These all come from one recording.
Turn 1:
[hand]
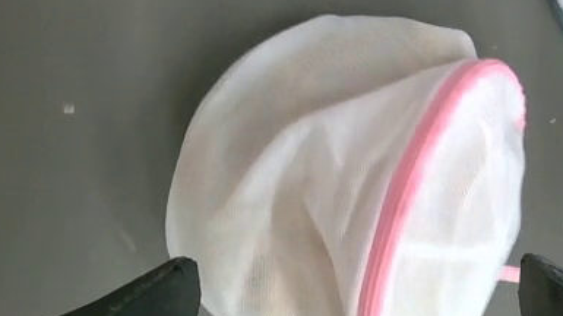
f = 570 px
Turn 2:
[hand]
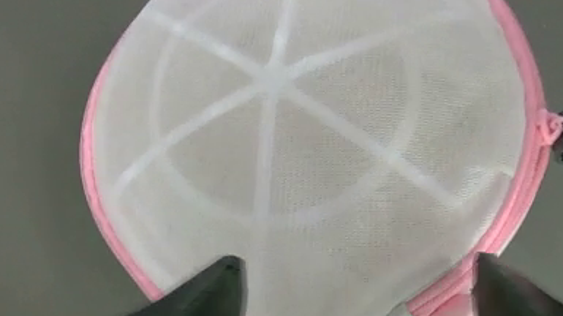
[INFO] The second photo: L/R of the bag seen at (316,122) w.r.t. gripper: Left
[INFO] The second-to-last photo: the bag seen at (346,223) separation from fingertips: 6.1 cm
